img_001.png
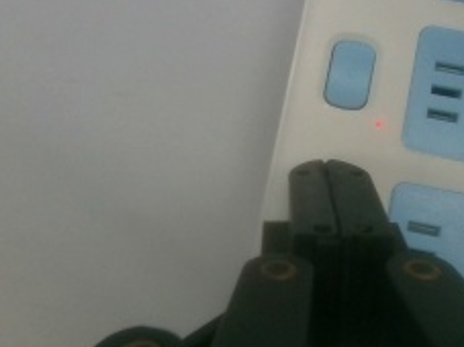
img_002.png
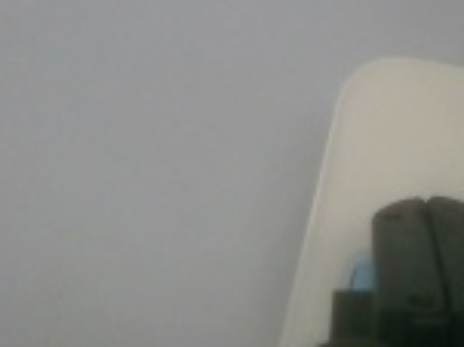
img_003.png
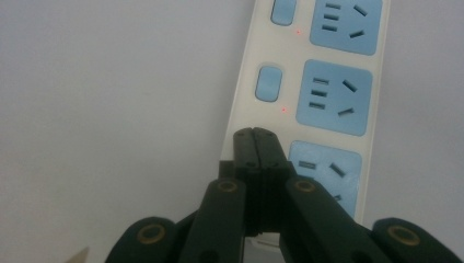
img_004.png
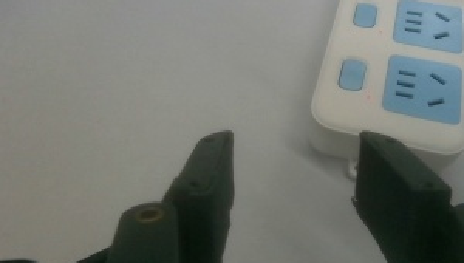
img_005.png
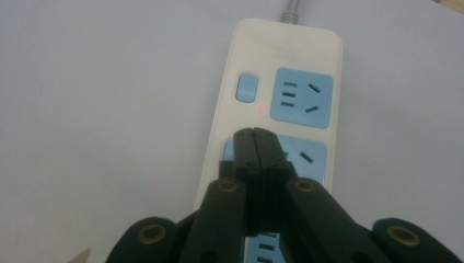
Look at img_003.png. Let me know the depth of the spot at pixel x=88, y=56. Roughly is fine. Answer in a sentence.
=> The scene depth at the spot at pixel x=88, y=56 is 16 cm.
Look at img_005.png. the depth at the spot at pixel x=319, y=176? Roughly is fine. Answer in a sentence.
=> The range from the camera to the spot at pixel x=319, y=176 is 13 cm.
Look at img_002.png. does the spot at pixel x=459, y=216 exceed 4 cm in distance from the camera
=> yep
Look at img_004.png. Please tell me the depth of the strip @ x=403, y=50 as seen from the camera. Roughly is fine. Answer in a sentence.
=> Along the camera's viewing axis, the strip @ x=403, y=50 is 16 cm out.
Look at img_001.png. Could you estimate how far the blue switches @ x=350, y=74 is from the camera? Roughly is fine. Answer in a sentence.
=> In camera coordinates, the blue switches @ x=350, y=74 have a depth of 12 cm.
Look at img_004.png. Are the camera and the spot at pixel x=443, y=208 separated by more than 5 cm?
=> yep
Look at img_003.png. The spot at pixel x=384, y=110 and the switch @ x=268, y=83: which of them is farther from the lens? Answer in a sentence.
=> When the spot at pixel x=384, y=110 and the switch @ x=268, y=83 are compared by camera distance, the farther is the spot at pixel x=384, y=110.
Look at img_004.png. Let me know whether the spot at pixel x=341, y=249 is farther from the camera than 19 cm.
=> nope
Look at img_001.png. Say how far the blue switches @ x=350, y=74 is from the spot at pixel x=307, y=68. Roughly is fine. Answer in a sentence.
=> The segment joining the blue switches @ x=350, y=74 and the spot at pixel x=307, y=68 has a length of 1 cm.
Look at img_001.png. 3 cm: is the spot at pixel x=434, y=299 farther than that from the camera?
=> yep
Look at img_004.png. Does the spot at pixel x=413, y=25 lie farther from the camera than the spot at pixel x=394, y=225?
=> yep
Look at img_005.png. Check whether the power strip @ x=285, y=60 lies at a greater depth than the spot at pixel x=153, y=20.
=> nope
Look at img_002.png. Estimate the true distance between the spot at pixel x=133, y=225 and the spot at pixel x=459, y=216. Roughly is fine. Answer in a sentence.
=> Going straight from the spot at pixel x=133, y=225 to the spot at pixel x=459, y=216 covers 9 cm.
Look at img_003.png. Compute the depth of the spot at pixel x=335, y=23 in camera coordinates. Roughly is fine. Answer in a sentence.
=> The distance from the camera to the spot at pixel x=335, y=23 is 13 cm.
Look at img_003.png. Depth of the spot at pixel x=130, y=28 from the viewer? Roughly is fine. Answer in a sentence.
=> The range from the camera to the spot at pixel x=130, y=28 is 16 cm.
